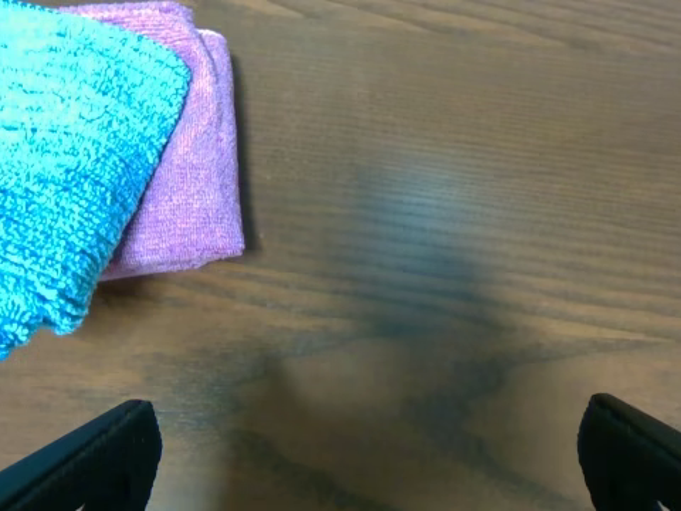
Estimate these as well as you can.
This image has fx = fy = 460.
- For this image, is pixel (114, 107) less than 8 cm away from the camera?
[A] No
[B] Yes
- [A]
- Estimate depth: pixel (423, 354).
[A] 9 cm
[B] 18 cm
[C] 34 cm
- [B]
- Where along the depth axis is pixel (609, 75), counting from the camera?
[A] 15 cm
[B] 45 cm
[C] 77 cm
[D] 26 cm
- [D]
- how far between pixel (650, 165) and pixel (226, 92)
[A] 21 cm
[B] 6 cm
[C] 11 cm
- [A]
